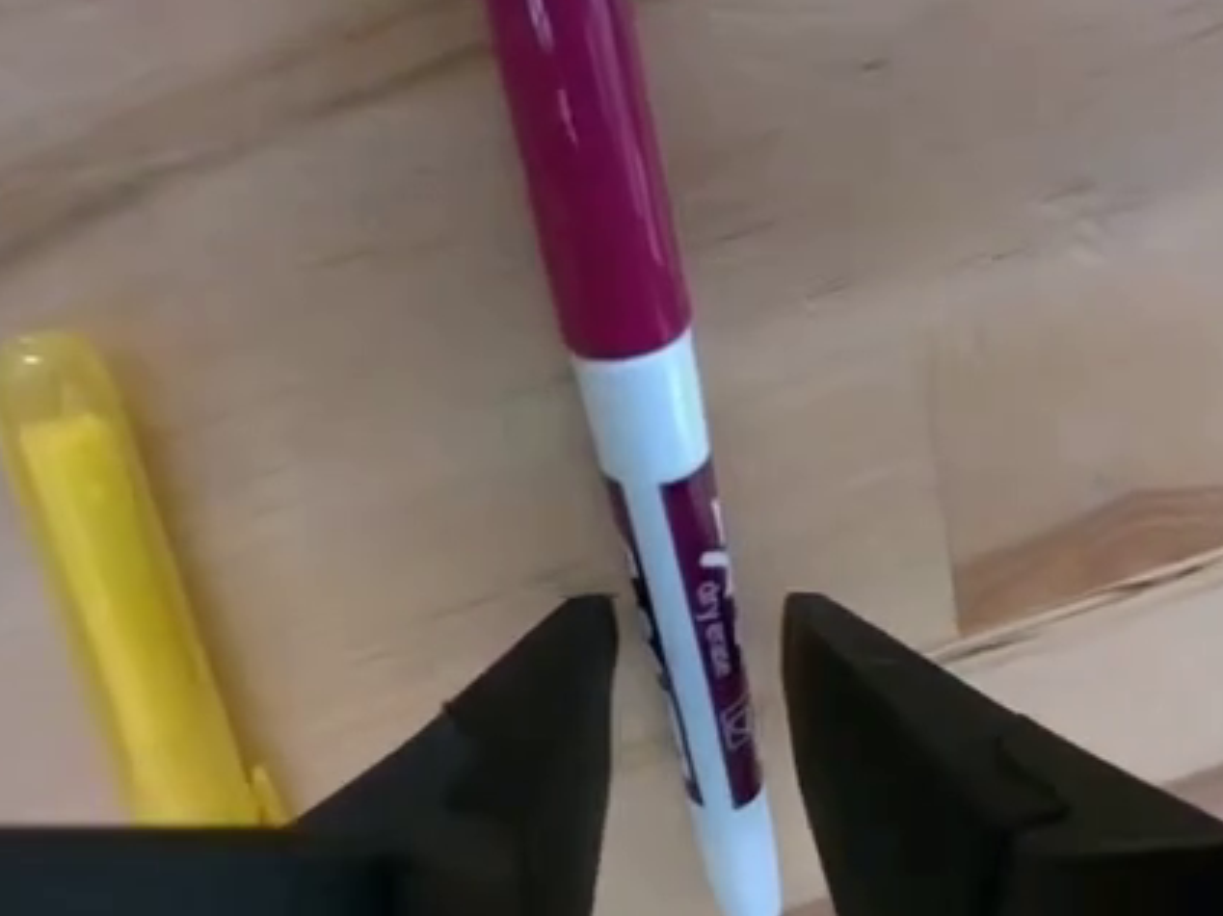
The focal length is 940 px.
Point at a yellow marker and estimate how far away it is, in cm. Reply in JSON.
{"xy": [134, 570], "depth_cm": 9.6}
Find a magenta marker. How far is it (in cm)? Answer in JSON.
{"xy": [617, 330], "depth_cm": 8.9}
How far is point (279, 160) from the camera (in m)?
0.085
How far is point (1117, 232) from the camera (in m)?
0.097
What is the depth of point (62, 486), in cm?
9.0
